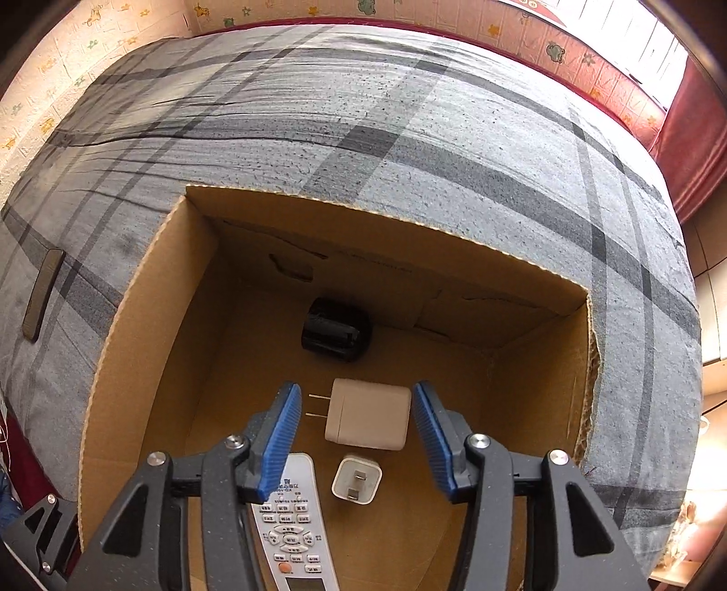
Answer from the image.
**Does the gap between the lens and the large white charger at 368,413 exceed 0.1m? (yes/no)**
yes

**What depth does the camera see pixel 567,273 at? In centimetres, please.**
22.5cm

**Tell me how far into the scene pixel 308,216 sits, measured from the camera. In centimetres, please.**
11.6cm

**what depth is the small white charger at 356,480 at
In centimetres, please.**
14.7cm

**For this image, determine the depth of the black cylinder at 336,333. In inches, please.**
6.9in

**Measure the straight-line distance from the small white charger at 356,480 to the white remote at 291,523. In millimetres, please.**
56mm

